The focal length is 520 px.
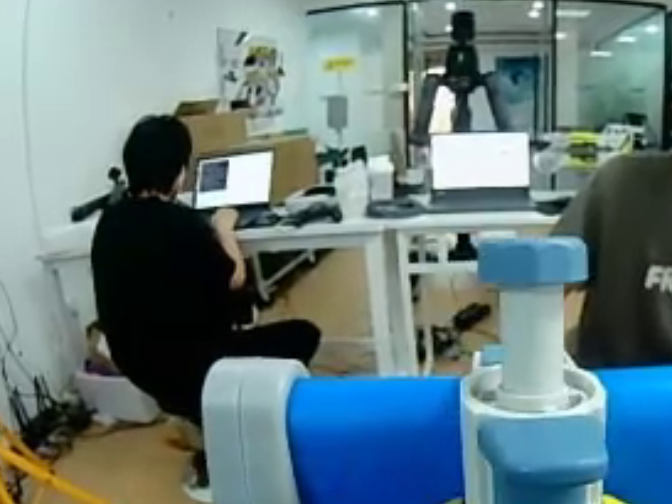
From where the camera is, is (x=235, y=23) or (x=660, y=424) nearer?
(x=660, y=424)

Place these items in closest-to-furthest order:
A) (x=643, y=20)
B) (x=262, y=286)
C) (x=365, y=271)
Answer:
(x=262, y=286)
(x=365, y=271)
(x=643, y=20)

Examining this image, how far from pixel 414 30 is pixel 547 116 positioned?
1770mm

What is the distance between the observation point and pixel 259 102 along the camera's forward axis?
461.9 cm

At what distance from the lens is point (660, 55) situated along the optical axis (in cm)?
461.9

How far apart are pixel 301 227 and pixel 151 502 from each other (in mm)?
1064

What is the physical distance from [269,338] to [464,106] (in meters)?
1.82

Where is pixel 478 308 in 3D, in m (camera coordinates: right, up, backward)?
(0.736, -0.294, -2.620)

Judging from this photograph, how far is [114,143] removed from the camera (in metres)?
2.87

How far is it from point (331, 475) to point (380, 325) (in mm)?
1629

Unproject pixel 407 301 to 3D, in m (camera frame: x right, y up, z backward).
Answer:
(0.224, -0.155, -1.628)

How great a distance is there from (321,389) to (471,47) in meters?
2.95

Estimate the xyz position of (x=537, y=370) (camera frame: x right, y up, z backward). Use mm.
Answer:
(33, -20, -80)

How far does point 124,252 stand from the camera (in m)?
1.37

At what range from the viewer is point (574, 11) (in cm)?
483.3

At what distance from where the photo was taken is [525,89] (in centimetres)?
527.0

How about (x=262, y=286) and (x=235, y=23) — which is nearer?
(x=262, y=286)

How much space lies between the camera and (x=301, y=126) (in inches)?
223.55

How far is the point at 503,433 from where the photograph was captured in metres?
0.08

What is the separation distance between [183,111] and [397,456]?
143.41 inches

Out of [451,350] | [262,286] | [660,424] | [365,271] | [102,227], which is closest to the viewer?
[660,424]

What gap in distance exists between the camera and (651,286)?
75.2cm

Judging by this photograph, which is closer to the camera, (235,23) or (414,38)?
(235,23)
